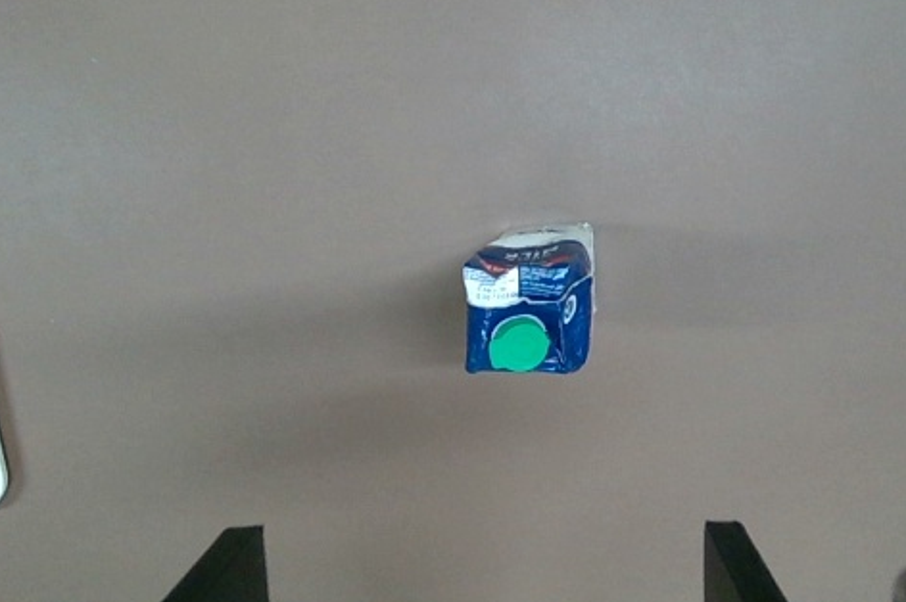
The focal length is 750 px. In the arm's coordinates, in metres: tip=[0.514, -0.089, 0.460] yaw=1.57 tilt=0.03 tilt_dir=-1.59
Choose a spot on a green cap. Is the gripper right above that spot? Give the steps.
Green cap: at (519, 344)
Going straight down, the gripper lands at: (524, 318)
Error right in the picture ≈ -0.004 m
Error up in the picture ≈ -0.015 m
Picture right, in the arm's axes = (cos(yaw), sin(yaw)) = (cos(1.57), sin(1.57)) = (0.001, 1.000)
Picture up, in the arm's axes = (-sin(yaw), cos(yaw)) = (-1.000, 0.001)
Move = error right × picture right + error up × picture up = -0.004 × (0.001, 1.000) + (-0.015) × (-1.000, 0.001) = (0.015, -0.004) m
Goal = tip + move = (0.514, -0.089) + (0.015, -0.004) = (0.529, -0.093) m
Length of the move = √(0.015² + (-0.004)²) = 0.016 m
Lined up (within 0.02 m)? 0.016 < 0.02, so yes
